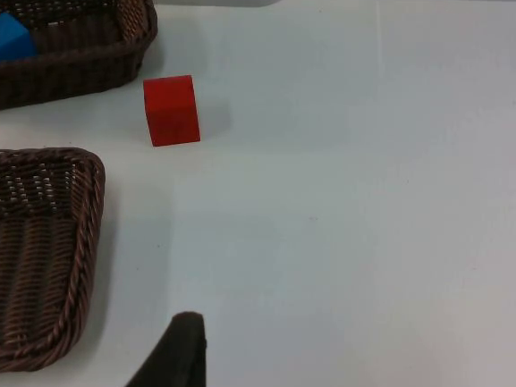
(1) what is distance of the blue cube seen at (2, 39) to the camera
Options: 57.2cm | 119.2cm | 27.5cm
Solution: 57.2cm
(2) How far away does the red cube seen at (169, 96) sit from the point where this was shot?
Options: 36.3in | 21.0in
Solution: 21.0in
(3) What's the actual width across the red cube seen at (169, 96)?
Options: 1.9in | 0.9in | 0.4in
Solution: 1.9in
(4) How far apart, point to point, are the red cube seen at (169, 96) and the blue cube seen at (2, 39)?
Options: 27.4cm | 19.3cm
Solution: 19.3cm
